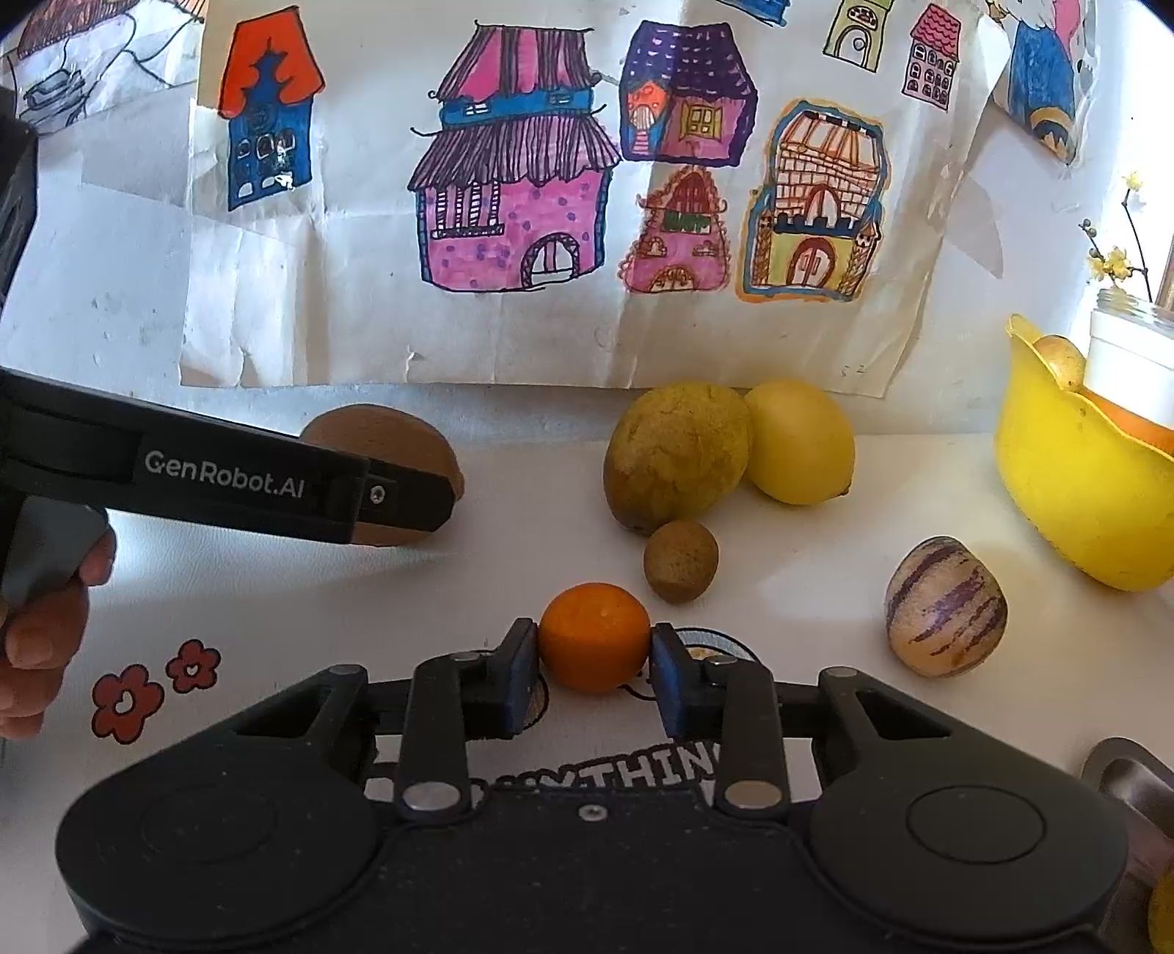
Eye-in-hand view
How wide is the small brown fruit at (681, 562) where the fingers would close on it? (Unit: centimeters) approximately 2.8 cm
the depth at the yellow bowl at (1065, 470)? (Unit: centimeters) approximately 21.1 cm
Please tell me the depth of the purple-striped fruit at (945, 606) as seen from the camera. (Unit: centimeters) approximately 15.3 cm
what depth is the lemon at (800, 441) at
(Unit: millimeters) approximately 218 mm
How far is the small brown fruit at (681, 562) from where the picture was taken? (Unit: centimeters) approximately 18.3 cm
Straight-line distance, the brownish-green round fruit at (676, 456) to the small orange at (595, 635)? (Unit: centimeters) approximately 8.7 cm
